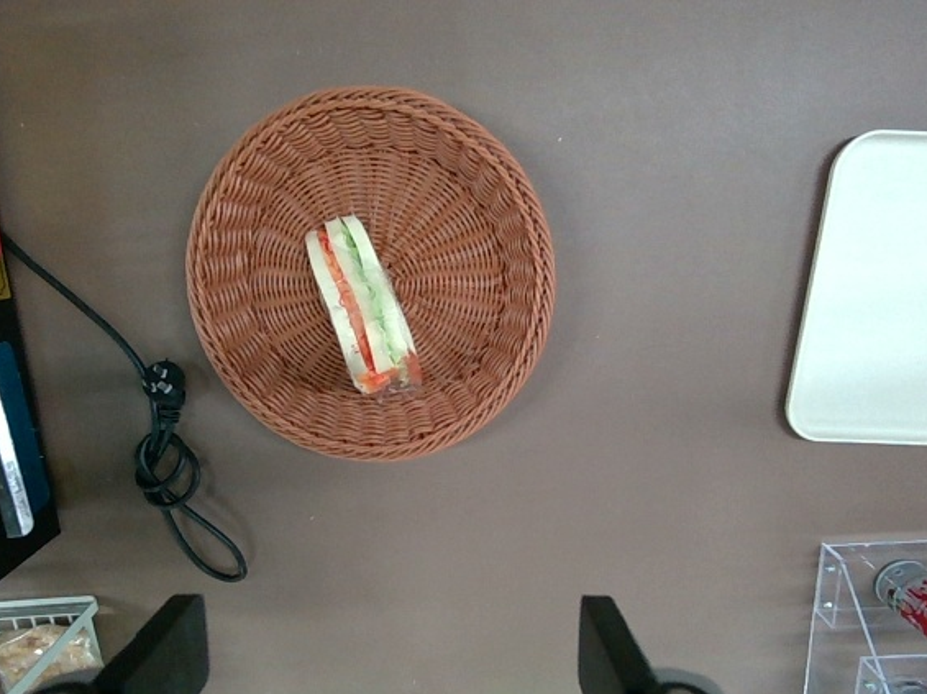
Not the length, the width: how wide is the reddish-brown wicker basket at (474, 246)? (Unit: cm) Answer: 29.0 cm.
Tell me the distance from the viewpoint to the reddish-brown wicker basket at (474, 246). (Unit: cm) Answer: 53.2 cm.
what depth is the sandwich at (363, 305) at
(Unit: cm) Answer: 47.1 cm.
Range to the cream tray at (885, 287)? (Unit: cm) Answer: 54.8 cm.
